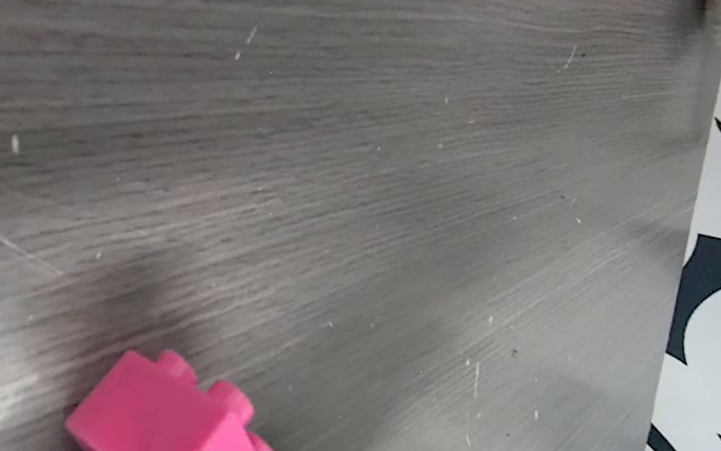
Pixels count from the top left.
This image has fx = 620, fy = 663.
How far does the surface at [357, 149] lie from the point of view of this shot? approximately 7.1 inches
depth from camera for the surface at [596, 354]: approximately 17.7 inches
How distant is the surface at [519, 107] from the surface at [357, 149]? approximately 4.2 inches
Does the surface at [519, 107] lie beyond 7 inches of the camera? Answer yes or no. yes
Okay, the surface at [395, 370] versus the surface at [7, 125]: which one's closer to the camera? the surface at [7, 125]
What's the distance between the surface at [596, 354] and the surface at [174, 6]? approximately 15.4 inches
